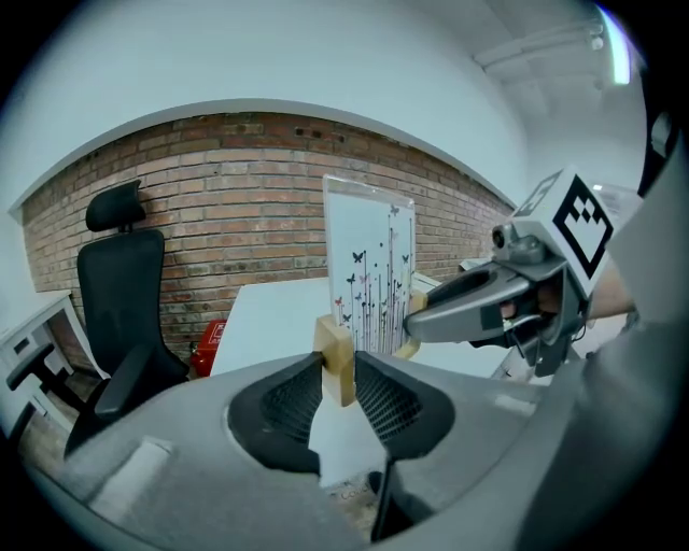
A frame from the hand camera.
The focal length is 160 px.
Who's farther from the camera here, the spot at pixel (224, 164) or the wooden foot block seen at (336, 356)?
1: the wooden foot block seen at (336, 356)
2: the spot at pixel (224, 164)
=> 2
Find the distance between the wooden foot block seen at (336, 356) and the spot at pixel (224, 164).
1: 2.042 m
2: 1.268 m
3: 0.787 m
4: 0.489 m
=> 3
The spot at pixel (305, 211) and the spot at pixel (472, 235): which one is nearer to the camera?
1: the spot at pixel (472, 235)
2: the spot at pixel (305, 211)
=> 2
Which is nearest the camera out of the spot at pixel (466, 342) and the spot at pixel (229, 179)?
1: the spot at pixel (466, 342)
2: the spot at pixel (229, 179)
=> 1
How far is the spot at pixel (367, 387) from where the picture was taken?
1: 0.032 m
2: 0.055 m
3: 0.095 m
=> 3
